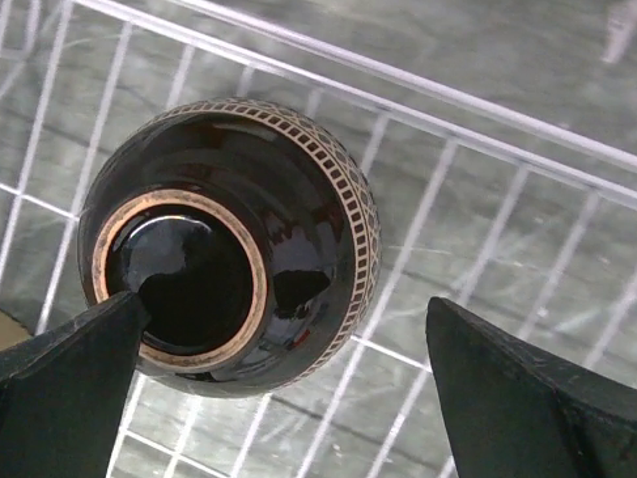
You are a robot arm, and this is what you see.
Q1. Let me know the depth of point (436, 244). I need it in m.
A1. 0.239 m

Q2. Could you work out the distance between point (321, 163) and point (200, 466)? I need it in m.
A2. 0.198 m

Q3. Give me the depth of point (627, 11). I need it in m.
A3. 0.215 m

